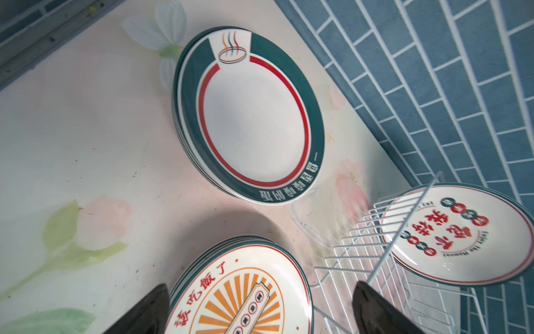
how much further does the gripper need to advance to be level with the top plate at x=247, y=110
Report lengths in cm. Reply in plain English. Along the tool axis, the top plate at x=247, y=110 sits beyond the tool tip by 22.2 centimetres.
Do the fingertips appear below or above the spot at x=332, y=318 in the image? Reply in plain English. In the image, the fingertips are above the spot at x=332, y=318.
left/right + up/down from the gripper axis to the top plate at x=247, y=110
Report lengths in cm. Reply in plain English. The in-plane displacement from the gripper axis to the top plate at x=247, y=110 amounts to 1.5 centimetres left and 5.3 centimetres up.
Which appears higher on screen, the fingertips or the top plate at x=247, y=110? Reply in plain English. In the image, the top plate at x=247, y=110 appears higher than the fingertips.
